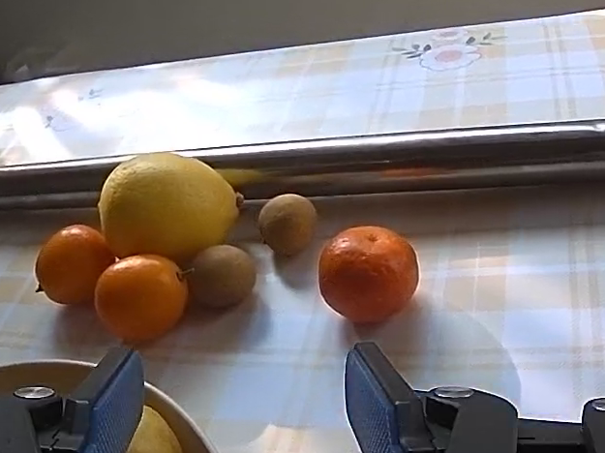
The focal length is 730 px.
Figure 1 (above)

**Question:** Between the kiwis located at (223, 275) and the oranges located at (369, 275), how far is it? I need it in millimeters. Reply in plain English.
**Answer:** Going straight from the oranges located at (369, 275) to the kiwis located at (223, 275) covers 67 millimetres.

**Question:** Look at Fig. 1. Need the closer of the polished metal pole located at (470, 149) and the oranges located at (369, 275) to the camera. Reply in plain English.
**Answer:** Of the polished metal pole located at (470, 149) and the oranges located at (369, 275), the camera is closer to the oranges.

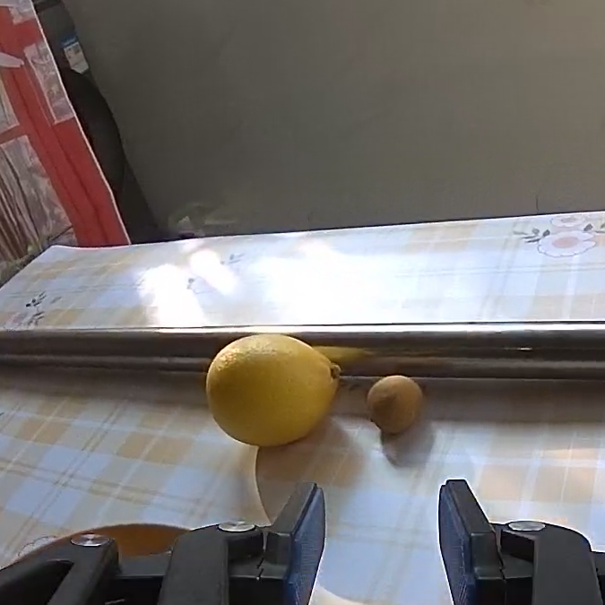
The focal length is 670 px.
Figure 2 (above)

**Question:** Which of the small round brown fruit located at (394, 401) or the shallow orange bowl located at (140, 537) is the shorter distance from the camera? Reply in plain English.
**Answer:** Of the small round brown fruit located at (394, 401) and the shallow orange bowl located at (140, 537), the lower depth value goes to the shallow orange bowl.

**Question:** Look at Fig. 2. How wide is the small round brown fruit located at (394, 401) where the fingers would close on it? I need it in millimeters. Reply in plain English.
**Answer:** A gripper closing on the small round brown fruit located at (394, 401) needs an opening of about 28 millimetres.

